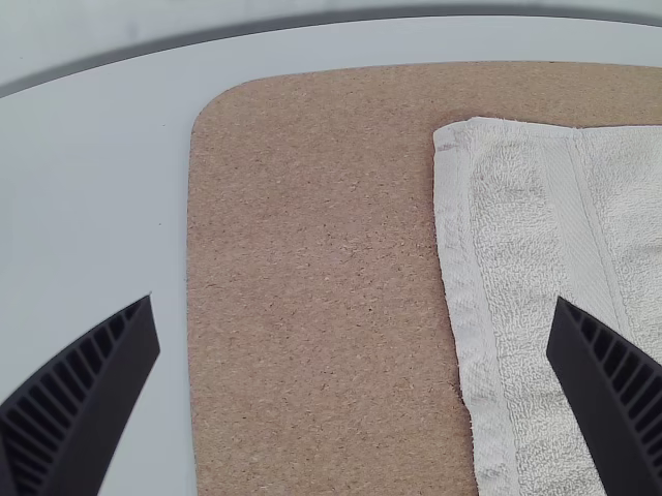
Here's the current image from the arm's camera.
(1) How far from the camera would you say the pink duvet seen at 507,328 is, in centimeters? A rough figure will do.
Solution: I can't answer that: there isn't a pink duvet in the photo.
(2) Camera-to-surface at 53,351 range, in centimeters? A rough figure will do.
Solution: approximately 24 cm
(3) how far the surface at 626,197 from the surface at 396,308
Report lengths in centimeters. A rough figure will do.
Solution: approximately 14 cm
